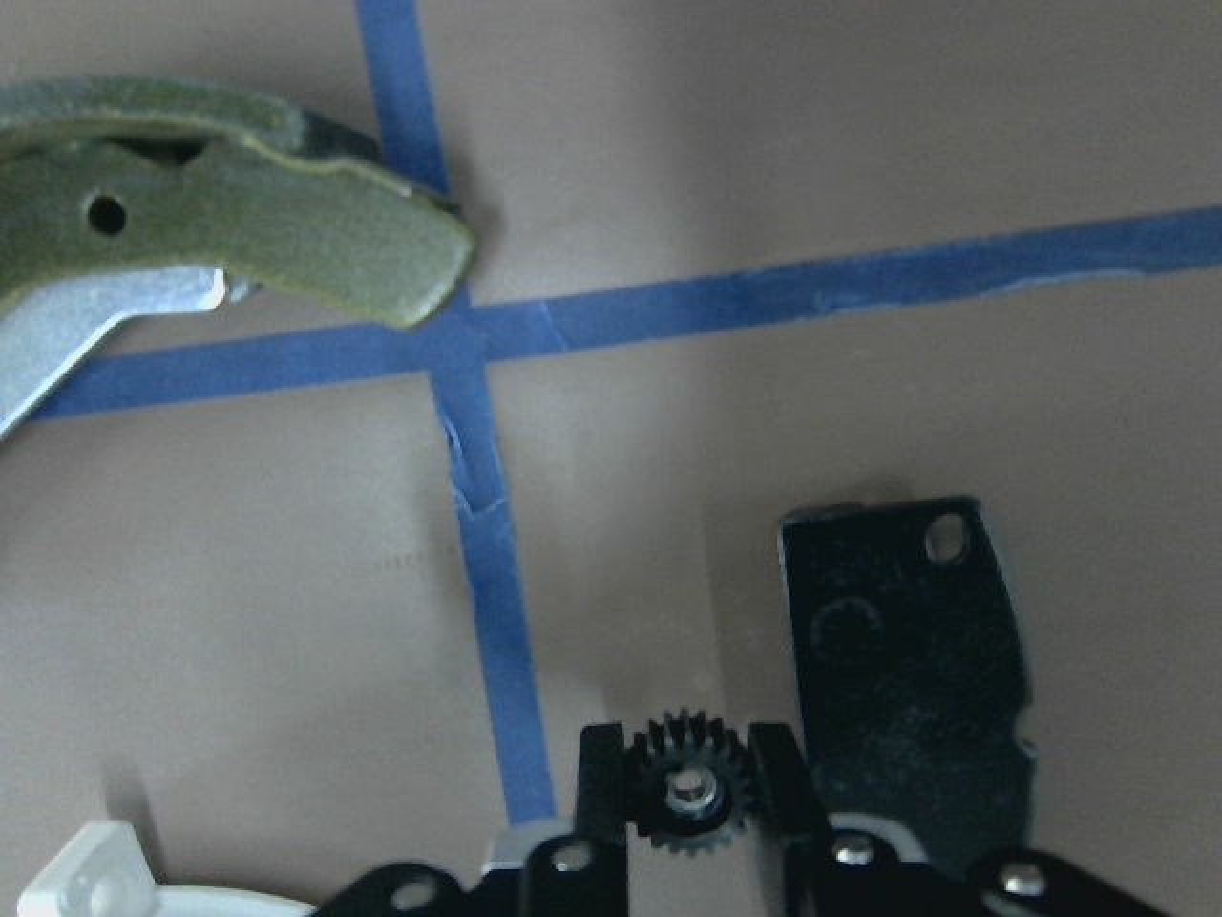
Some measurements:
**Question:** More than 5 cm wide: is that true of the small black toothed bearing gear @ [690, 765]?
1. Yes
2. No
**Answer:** 2. No

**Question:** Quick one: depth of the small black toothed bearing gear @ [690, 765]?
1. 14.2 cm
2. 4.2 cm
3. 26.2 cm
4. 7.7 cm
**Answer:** 1. 14.2 cm

